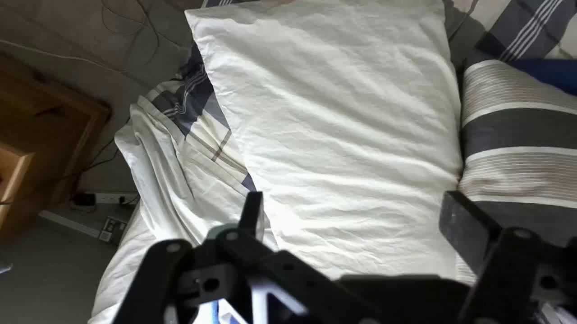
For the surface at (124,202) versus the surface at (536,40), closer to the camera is the surface at (536,40).
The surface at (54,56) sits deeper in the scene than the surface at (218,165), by 0.475 metres.
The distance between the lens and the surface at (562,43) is 0.644 metres.
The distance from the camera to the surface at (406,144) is 0.611 metres.
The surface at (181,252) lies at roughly 0.107 metres from the camera.
